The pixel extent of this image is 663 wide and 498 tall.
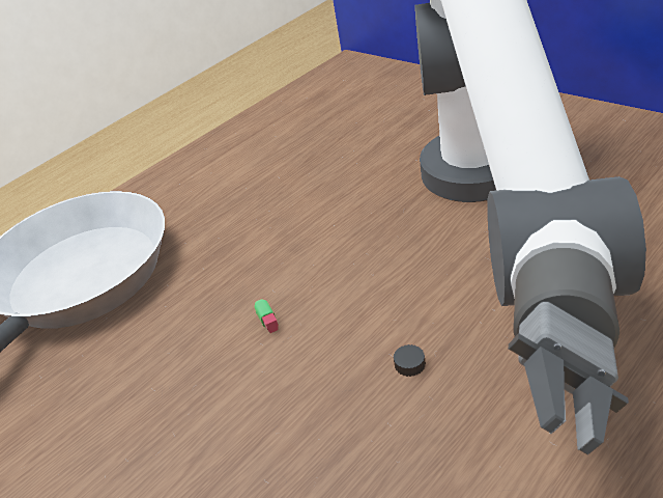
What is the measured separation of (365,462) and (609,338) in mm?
230

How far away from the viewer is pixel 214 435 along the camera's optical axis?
62.0 centimetres

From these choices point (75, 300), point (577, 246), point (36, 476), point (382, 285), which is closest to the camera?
point (577, 246)

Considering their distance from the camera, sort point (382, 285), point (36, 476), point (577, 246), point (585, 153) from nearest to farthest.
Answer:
point (577, 246) → point (36, 476) → point (382, 285) → point (585, 153)

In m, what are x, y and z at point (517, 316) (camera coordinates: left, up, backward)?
(-0.135, -0.049, -0.483)

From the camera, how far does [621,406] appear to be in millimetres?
440

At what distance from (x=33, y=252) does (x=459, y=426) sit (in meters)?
0.617

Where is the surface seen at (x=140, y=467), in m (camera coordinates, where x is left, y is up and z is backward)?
(0.174, -0.199, -0.605)

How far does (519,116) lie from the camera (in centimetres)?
59.2

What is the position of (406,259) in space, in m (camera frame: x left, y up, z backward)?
(-0.087, -0.013, -0.768)

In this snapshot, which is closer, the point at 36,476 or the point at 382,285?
the point at 36,476

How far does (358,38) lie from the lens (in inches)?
48.75

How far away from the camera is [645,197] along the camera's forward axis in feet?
2.571

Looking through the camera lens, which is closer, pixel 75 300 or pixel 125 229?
pixel 75 300

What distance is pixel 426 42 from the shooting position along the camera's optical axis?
727mm

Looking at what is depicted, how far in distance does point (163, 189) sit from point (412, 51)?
50.3 centimetres

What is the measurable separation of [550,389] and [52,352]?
22.18 inches

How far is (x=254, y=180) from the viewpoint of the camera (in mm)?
962

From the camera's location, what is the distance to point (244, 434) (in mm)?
615

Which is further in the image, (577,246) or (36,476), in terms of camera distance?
(36,476)

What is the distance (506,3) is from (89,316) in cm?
56.2

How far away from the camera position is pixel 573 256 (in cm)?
49.9

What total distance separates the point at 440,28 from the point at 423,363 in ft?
1.189
